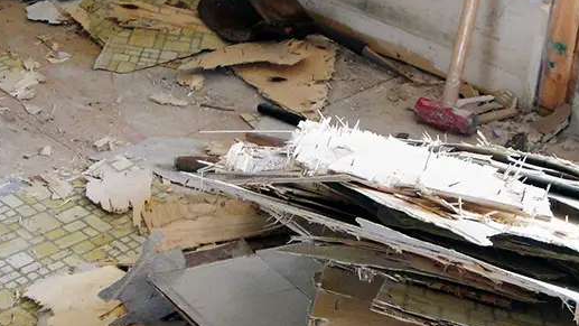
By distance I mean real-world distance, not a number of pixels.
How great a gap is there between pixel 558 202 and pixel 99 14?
4047 mm

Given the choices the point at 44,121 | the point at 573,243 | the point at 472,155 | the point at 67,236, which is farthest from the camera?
the point at 44,121

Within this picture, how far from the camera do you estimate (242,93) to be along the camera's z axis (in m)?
5.81

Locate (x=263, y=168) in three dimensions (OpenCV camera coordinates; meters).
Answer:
(-0.08, 0.02, 3.22)

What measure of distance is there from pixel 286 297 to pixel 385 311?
2.19 feet

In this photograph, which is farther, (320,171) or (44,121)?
(44,121)

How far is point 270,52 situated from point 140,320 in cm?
261

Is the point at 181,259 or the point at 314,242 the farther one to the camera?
the point at 181,259

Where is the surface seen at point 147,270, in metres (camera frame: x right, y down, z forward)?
(-0.55, 0.42, 3.84)

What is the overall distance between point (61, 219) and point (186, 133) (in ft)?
3.33

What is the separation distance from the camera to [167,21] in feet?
21.1

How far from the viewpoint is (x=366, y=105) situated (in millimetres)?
5719

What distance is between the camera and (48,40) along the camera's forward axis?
629 centimetres

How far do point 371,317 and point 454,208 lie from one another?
1.76 ft

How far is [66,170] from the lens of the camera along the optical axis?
4.98 m

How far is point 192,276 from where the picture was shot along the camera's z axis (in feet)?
12.1

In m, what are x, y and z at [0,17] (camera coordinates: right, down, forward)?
(-1.93, -0.97, 6.55)

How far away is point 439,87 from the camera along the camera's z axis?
19.4 ft

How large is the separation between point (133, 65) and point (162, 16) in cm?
62

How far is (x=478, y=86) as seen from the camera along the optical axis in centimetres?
584

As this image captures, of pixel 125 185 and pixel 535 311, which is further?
pixel 125 185

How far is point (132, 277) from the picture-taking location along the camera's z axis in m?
3.84

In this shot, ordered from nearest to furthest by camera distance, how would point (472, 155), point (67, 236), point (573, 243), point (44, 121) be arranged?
point (573, 243) < point (472, 155) < point (67, 236) < point (44, 121)
